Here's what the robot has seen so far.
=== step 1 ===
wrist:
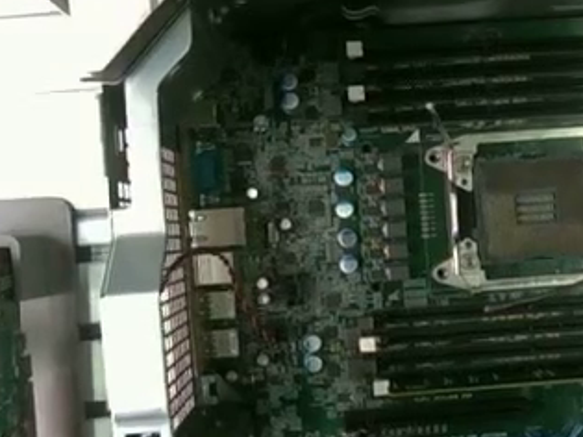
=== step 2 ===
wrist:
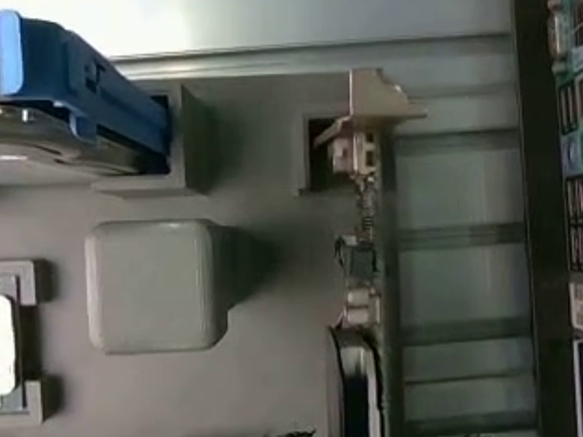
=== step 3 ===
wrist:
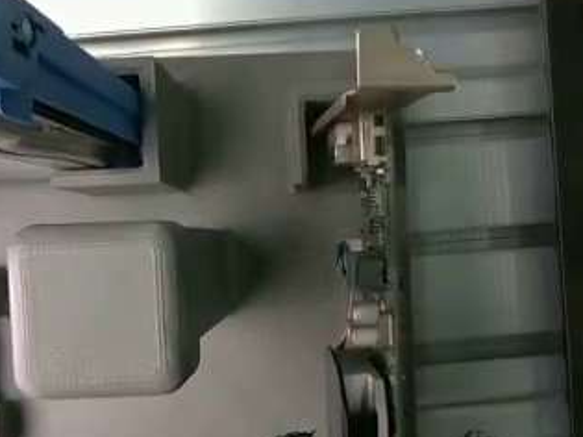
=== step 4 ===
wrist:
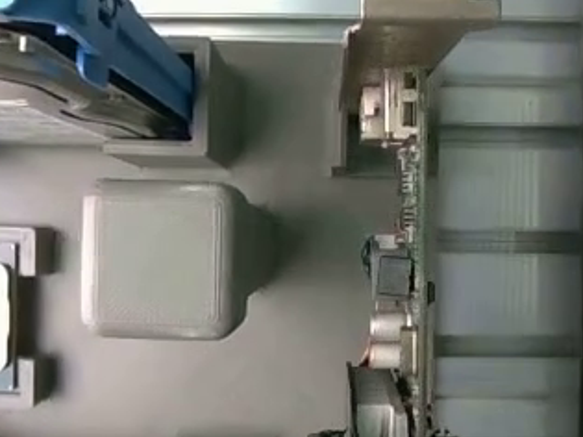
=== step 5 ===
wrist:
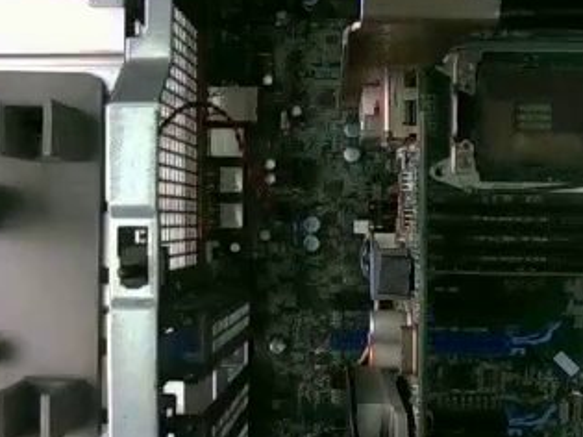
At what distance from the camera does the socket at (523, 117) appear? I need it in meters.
0.36 m
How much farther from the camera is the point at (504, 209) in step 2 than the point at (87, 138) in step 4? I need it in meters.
0.06 m
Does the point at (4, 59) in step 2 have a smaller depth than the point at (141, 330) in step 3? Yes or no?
no
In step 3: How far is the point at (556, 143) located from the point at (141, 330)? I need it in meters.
0.17 m
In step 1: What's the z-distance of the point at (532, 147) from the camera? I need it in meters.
0.35 m
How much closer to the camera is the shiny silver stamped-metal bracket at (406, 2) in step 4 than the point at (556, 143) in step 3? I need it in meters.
0.12 m
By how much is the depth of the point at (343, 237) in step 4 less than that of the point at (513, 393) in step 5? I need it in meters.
0.10 m
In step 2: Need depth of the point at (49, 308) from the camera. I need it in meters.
0.30 m
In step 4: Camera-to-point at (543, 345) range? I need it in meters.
0.27 m
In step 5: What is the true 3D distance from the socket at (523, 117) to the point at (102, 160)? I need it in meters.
0.23 m
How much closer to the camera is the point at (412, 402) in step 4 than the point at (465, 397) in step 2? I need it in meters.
0.15 m
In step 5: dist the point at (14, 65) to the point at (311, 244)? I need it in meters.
0.20 m
